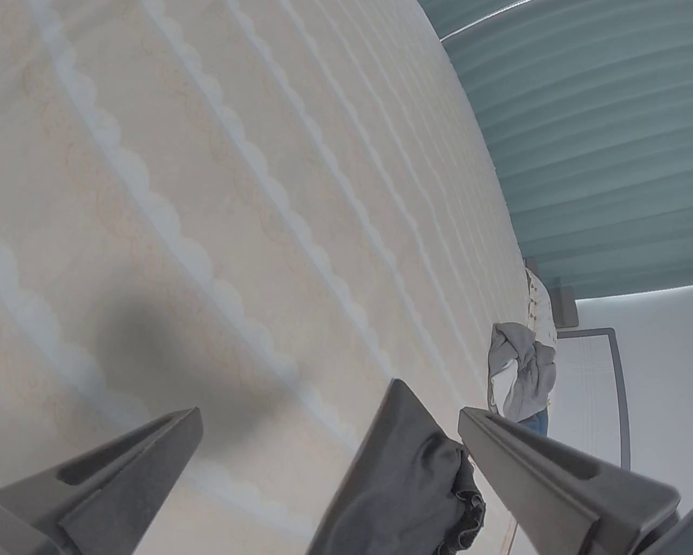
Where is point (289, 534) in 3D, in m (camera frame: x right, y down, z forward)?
(-0.036, 0.175, 0.145)

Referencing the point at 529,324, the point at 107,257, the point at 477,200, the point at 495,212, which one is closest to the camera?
the point at 107,257

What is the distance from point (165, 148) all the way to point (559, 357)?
173.3 cm

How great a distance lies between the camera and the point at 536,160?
4.054 feet

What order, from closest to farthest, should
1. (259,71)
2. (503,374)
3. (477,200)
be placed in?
(259,71) → (503,374) → (477,200)

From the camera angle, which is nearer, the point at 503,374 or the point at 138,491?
the point at 138,491

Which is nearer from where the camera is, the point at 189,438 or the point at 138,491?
the point at 138,491

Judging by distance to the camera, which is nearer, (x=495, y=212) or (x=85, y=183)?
(x=85, y=183)

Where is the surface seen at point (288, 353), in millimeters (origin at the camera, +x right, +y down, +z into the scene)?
(-37, 49, 173)

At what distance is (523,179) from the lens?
1332 mm

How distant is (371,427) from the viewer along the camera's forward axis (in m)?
0.23

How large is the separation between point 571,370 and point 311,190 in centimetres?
159.6

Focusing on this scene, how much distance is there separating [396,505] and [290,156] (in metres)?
0.32

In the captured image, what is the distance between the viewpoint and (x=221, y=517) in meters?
0.12

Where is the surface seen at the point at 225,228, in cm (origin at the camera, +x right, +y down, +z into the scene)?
(-7.0, -2.8, 15.2)

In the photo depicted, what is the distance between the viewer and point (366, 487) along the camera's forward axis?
0.638 feet

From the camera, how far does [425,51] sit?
610mm

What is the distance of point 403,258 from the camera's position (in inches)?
11.97

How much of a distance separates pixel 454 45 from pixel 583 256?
137.4 centimetres

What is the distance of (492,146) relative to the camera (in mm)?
1307

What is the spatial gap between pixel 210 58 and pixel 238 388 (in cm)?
21.9

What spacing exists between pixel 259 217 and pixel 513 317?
90.3cm

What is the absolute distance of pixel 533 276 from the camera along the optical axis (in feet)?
4.25
